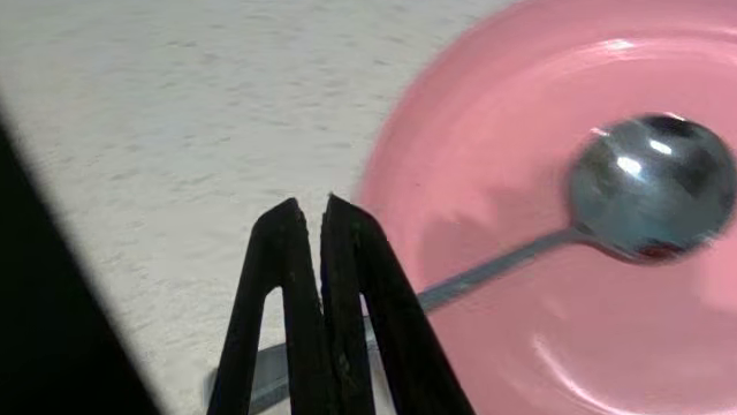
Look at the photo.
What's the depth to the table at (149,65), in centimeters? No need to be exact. 31 cm, roughly.
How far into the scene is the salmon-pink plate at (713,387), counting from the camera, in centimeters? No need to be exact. It's 24 cm away.
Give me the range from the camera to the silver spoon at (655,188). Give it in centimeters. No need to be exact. I'd estimate 25 cm.
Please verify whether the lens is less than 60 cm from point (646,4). Yes
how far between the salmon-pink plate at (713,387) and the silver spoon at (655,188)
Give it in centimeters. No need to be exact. I'd say 6 cm.
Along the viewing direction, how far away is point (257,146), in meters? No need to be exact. I'd estimate 0.29 m.
